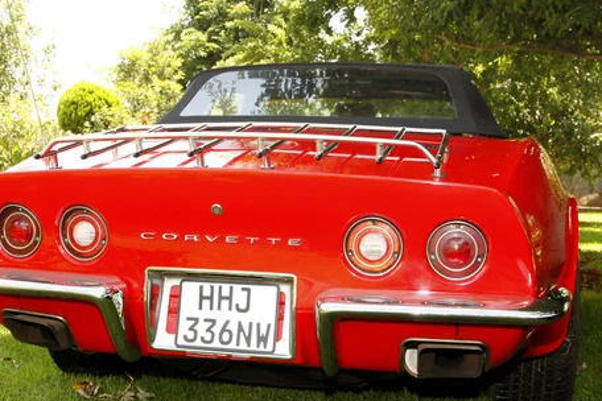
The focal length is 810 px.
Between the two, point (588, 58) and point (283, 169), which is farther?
point (588, 58)

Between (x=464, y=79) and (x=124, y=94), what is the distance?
21.9 metres

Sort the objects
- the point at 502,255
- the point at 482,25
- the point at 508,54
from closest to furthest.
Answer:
1. the point at 502,255
2. the point at 482,25
3. the point at 508,54

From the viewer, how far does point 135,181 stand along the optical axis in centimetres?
258

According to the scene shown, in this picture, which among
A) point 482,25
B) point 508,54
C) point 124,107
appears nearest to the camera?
point 482,25

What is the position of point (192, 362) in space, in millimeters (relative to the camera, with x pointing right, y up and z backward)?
(-379, -563, -2808)

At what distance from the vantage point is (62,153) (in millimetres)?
3042

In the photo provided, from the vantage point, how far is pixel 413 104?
3.44 m

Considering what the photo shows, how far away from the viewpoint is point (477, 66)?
1106 centimetres

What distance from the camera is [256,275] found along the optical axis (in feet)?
8.06

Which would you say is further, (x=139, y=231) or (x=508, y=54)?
(x=508, y=54)

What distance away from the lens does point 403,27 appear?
636 centimetres

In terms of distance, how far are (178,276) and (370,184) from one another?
0.67m

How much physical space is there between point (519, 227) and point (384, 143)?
473 millimetres

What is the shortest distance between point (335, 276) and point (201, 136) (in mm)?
715

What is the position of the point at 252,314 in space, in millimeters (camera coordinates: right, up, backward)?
(-147, -348, -2466)

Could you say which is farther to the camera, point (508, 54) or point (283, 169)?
point (508, 54)

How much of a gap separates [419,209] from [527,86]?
11.8 metres

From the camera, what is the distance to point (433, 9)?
19.0 ft

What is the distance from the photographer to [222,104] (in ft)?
12.2

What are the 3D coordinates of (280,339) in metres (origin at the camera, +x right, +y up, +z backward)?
(-0.06, -0.42, -2.45)

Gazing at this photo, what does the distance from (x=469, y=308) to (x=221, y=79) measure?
6.44 ft

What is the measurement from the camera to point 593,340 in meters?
4.47
